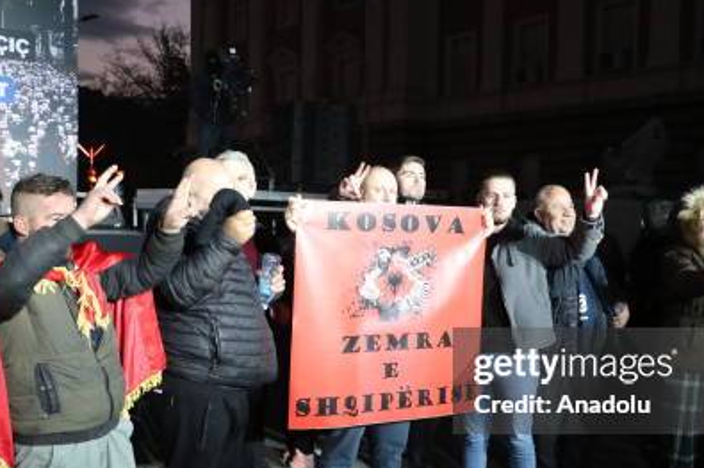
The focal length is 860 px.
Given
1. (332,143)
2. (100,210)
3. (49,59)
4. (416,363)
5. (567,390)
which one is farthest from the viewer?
(332,143)

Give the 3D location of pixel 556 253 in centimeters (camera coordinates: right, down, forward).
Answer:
(107, 10, 449)

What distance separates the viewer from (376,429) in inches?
171

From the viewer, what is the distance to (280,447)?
6.41 metres

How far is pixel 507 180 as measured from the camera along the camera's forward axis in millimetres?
4664

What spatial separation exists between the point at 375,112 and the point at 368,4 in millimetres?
3812

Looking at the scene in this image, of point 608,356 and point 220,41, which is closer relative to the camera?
point 608,356

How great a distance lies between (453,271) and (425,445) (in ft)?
4.41

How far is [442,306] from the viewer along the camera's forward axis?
4442 millimetres

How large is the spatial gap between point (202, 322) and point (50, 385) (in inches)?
31.8

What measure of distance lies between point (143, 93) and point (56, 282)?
164ft

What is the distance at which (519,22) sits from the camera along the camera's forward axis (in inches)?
1006

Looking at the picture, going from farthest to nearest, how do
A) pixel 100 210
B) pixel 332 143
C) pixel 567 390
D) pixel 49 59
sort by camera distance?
pixel 332 143 → pixel 49 59 → pixel 567 390 → pixel 100 210

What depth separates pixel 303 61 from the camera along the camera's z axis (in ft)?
106

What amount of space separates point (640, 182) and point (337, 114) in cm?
562

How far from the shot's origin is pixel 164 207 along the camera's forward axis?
316cm

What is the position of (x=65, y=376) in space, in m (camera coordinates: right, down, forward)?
(-0.92, 0.46, 2.75)

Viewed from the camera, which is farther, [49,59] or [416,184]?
[49,59]

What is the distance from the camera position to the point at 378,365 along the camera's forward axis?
4.23 metres

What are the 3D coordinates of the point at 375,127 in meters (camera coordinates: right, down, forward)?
(0.79, -3.62, 29.21)

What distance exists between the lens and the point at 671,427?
438 centimetres

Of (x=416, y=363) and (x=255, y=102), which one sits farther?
(x=255, y=102)

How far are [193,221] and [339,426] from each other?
4.19 ft
